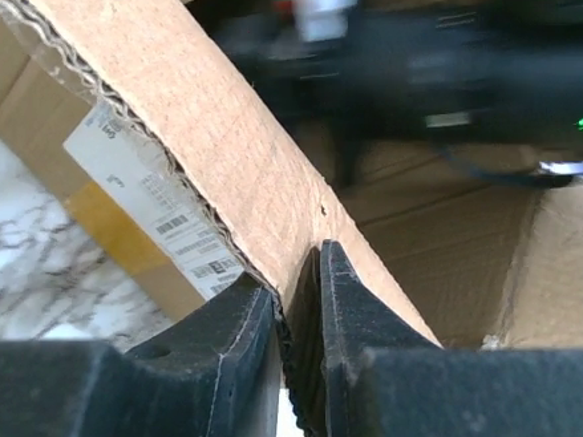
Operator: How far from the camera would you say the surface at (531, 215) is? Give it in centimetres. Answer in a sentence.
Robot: The surface at (531, 215) sits 28.6 centimetres from the camera.
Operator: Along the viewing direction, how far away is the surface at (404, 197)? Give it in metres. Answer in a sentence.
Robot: Looking through the camera, the surface at (404, 197) is about 0.337 metres away.
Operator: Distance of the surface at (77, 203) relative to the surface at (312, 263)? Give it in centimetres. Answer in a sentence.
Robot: The distance from the surface at (312, 263) to the surface at (77, 203) is 19.6 centimetres.
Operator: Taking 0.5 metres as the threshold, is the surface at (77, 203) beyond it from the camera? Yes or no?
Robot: No.
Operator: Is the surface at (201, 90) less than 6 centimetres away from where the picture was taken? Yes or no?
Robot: No.
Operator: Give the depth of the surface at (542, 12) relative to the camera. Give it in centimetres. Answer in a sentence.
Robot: In this image, the depth of the surface at (542, 12) is roughly 16.1 centimetres.
